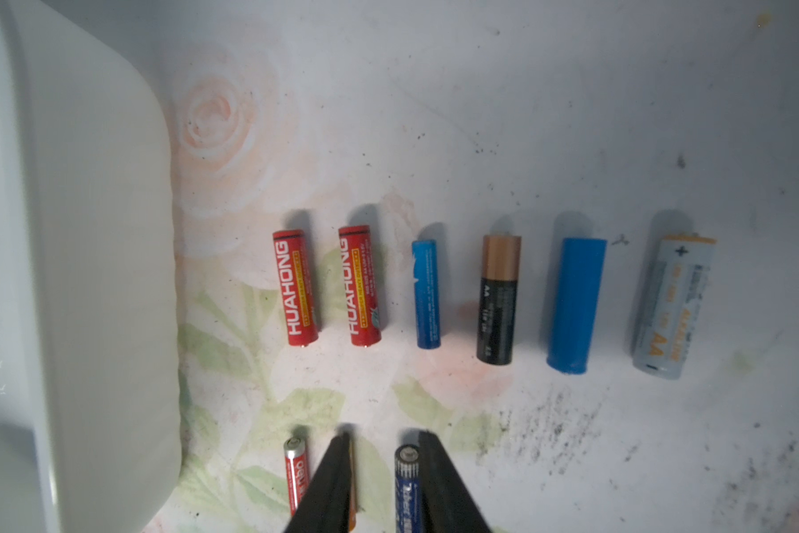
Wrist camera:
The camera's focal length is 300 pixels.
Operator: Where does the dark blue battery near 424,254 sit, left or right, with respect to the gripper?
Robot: Right
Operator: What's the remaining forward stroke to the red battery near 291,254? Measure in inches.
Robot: 2.1 in
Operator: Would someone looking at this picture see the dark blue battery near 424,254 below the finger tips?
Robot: No
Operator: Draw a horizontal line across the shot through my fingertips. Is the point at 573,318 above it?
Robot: Yes
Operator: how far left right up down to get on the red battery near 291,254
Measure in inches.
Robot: Left: 1.4 in, then up: 1.5 in
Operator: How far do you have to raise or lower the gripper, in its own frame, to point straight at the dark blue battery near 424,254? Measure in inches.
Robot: Up: 1.6 in
